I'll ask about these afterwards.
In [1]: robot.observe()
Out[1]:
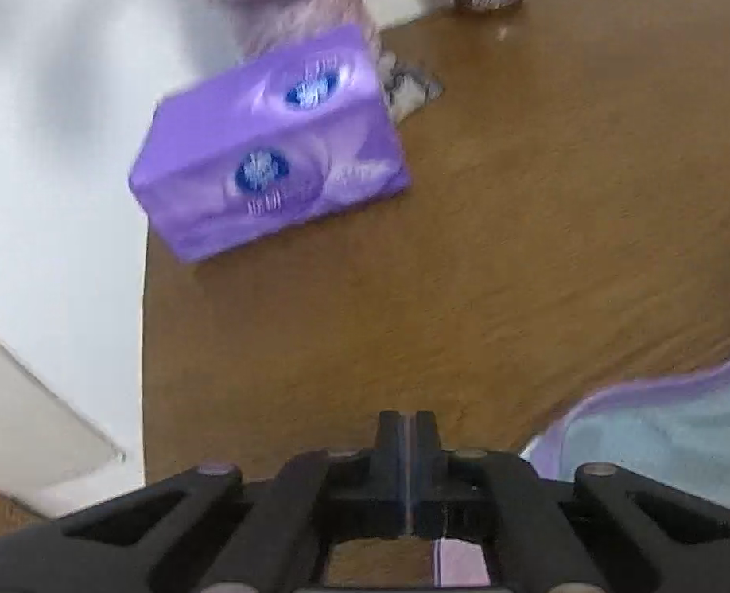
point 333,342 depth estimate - 0.261 metres
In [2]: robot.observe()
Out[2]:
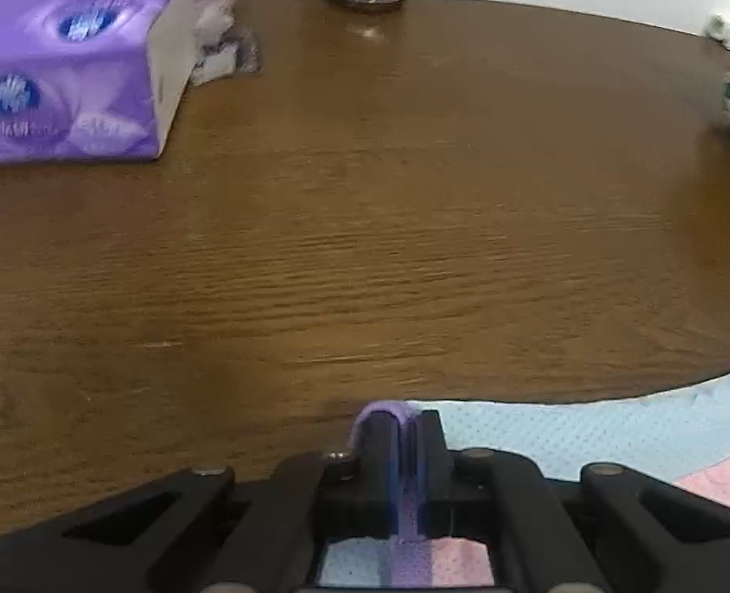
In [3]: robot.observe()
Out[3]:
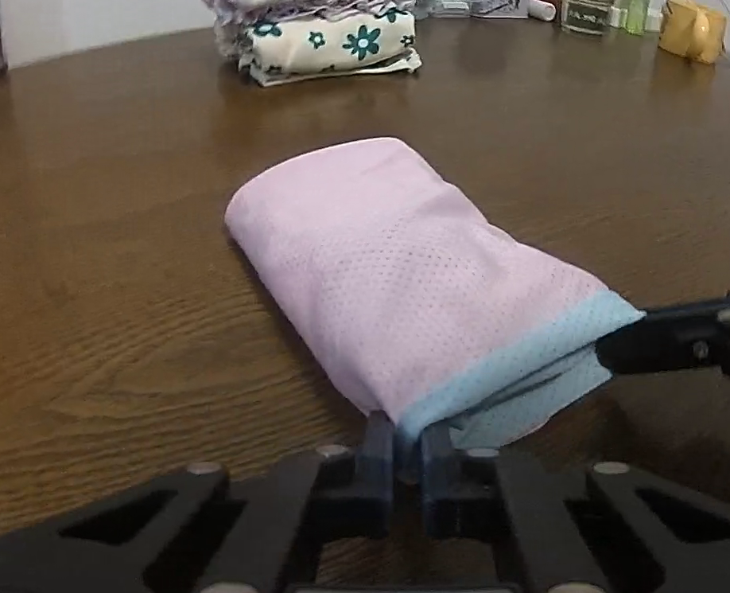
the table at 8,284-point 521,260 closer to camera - point 521,260
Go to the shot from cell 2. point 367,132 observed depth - 0.302 metres
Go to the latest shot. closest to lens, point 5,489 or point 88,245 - point 5,489
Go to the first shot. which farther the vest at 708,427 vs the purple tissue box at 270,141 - the purple tissue box
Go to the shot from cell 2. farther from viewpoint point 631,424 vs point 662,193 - point 662,193
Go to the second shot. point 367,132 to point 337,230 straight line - 0.076 metres
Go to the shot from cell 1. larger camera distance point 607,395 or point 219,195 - point 219,195
